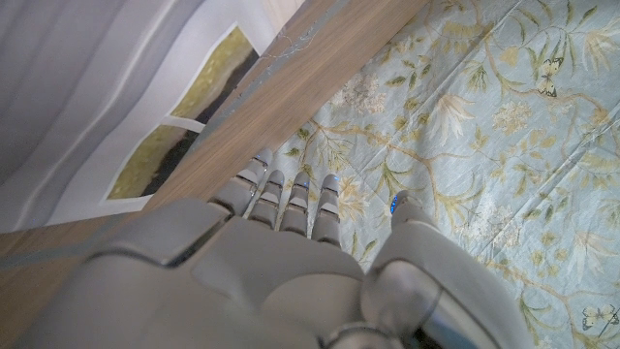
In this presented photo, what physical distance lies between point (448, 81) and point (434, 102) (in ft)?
0.172

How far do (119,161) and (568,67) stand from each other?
2.768 feet

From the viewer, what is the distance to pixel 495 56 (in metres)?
0.497

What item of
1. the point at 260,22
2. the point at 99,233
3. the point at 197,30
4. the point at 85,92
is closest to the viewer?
the point at 85,92

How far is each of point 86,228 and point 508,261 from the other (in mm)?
753

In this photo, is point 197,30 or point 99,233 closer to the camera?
point 197,30

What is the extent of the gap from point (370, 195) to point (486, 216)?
0.904 feet

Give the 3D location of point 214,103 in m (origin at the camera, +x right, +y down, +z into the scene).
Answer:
(-0.094, -0.069, 0.204)

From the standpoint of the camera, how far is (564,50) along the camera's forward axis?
1.618 feet

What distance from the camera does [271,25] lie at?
182mm

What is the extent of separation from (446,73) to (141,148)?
599mm

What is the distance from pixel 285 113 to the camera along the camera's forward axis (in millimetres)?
383

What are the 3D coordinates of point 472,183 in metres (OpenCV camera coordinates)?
(0.373, 0.004, 0.508)

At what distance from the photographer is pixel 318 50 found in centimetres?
30.7

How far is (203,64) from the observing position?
0.162m

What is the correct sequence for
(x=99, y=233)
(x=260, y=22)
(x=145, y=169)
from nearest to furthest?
(x=260, y=22)
(x=145, y=169)
(x=99, y=233)

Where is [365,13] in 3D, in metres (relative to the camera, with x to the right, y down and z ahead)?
(0.080, -0.242, 0.333)

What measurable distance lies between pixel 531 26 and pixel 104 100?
2.517ft

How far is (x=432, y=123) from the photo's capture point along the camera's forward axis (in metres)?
0.507

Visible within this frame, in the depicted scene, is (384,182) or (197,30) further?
(384,182)

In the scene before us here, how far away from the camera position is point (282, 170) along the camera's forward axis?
521 mm

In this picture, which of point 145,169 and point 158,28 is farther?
point 145,169

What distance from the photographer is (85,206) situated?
17.2 cm
